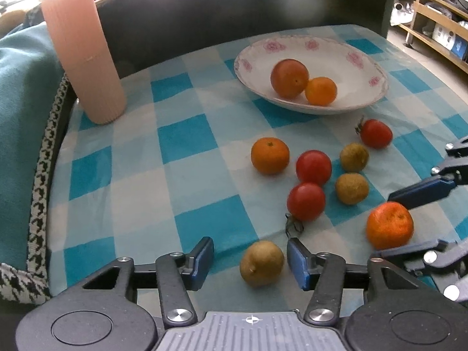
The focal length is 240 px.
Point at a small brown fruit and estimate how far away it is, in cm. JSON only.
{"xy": [261, 268], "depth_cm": 13.2}
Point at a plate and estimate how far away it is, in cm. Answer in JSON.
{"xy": [365, 68], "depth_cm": 25.2}
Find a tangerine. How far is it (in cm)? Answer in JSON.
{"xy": [389, 225], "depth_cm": 13.7}
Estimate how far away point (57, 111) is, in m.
0.230
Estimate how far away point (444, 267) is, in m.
0.084
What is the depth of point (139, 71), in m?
0.314
